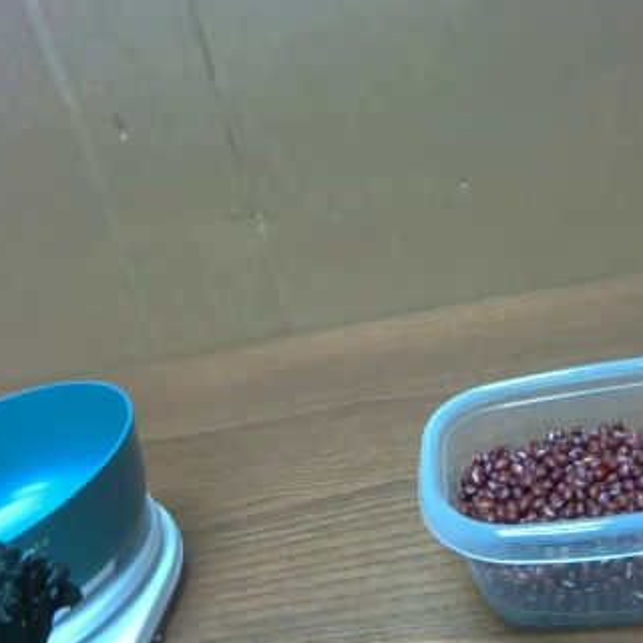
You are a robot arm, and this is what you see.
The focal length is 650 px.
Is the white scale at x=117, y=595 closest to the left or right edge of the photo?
left

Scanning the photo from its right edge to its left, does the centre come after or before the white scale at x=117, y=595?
before

